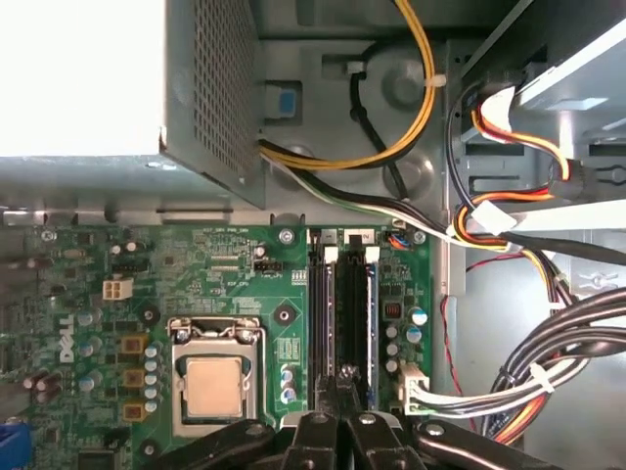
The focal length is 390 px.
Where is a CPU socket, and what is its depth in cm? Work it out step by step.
Position in the image: (216, 350)
Edge pixels: (172, 378), (263, 374)
Span in the image = √((263 - 172)² + (378 - 374)²) = 91 px
True span ≈ 4.9 cm
Distance = focal length · true span / span in the image = 390 · 4.9 / 91 = 21.0 cm
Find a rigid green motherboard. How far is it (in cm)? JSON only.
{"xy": [153, 337], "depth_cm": 21.1}
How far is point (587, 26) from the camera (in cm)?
11.7
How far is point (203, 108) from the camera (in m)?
0.098
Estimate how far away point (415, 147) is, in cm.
22.2
